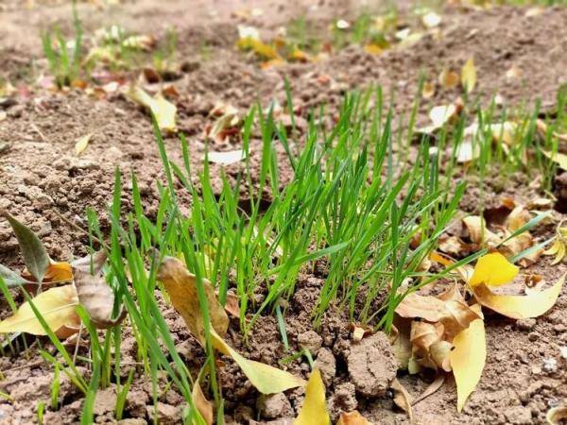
which nearer the surface at (433, 306) or the brown leaf fragment @ (96, 299)	The brown leaf fragment @ (96, 299).
d(the withered leaf on soil @ (218, 323), the yellow leaf on dirt @ (468, 359))	138 millimeters.
camera-to-yellow leaf on dirt @ (468, 359) distance	526 millimeters.
the withered leaf on soil @ (218, 323) camera range	502 millimeters.
the surface at (340, 212) depth	537 millimeters.
the surface at (74, 230) depth (from camera)	579 millimeters.
depth to the surface at (25, 239)	522 millimeters.
